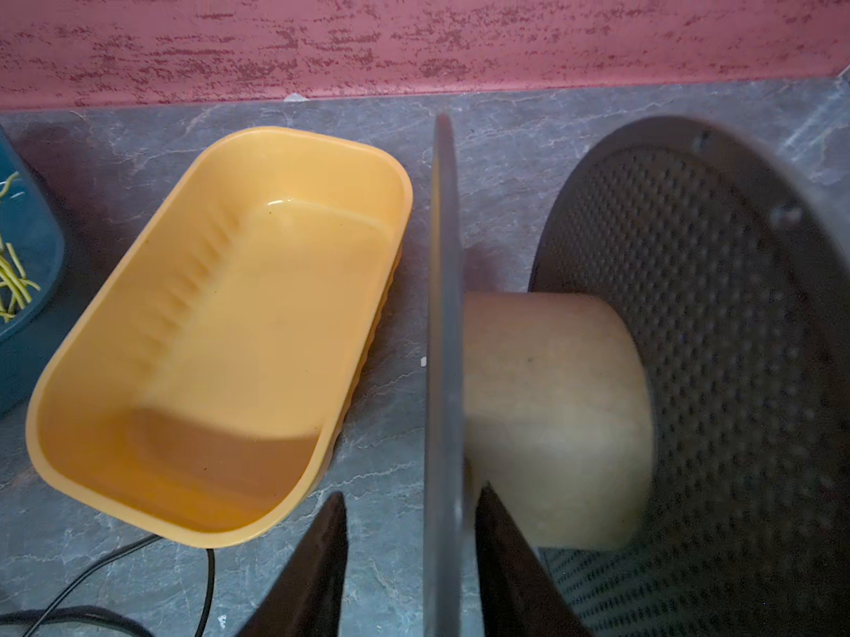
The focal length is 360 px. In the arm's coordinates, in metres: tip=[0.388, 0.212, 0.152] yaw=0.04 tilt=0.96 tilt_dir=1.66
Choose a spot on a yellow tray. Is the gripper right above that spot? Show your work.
Yellow tray: at (68, 387)
Going straight down, the gripper lands at: (419, 513)
Offset right in the picture ≈ -0.192 m
Offset up in the picture ≈ 0.059 m
Picture right, in the arm's axes = (cos(yaw), sin(yaw)) = (cos(0.04), sin(0.04)) = (0.999, 0.040)
Picture up, in the arm's axes = (-sin(yaw), cos(yaw)) = (-0.040, 0.999)
Move = offset right × picture right + offset up × picture up = -0.192 × (0.999, 0.040) + 0.059 × (-0.040, 0.999) = (-0.194, 0.051) m
New position = tip + move = (0.388, 0.212) + (-0.194, 0.051) = (0.194, 0.263) m
Distance to move = √((-0.194)² + 0.051²) = 0.201 m
Lined up (within 0.02 m)? 0.201 ≥ 0.02, so no
